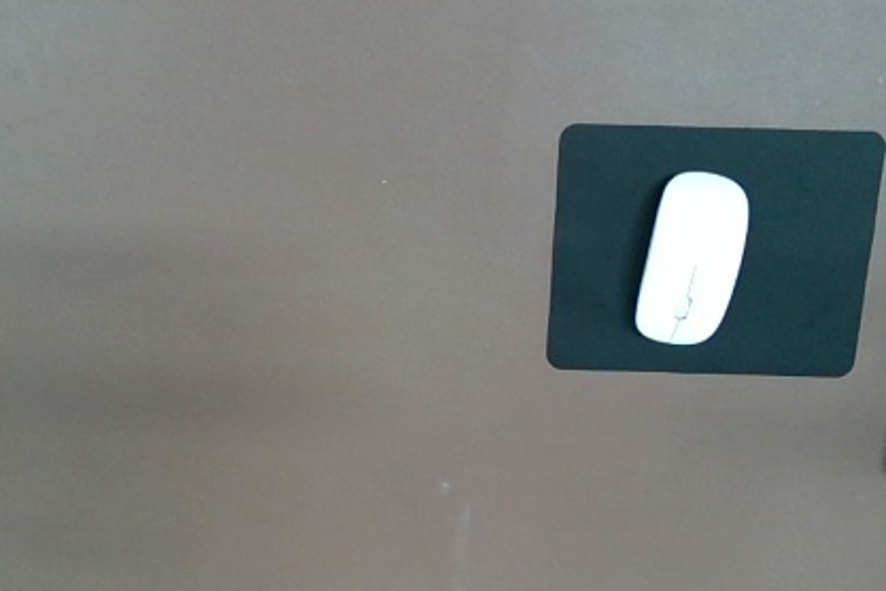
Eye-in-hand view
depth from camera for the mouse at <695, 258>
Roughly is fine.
52 cm, roughly.

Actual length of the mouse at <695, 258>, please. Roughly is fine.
I'd say 11 cm.

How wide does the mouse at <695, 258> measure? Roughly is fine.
Best guess: 6 cm.

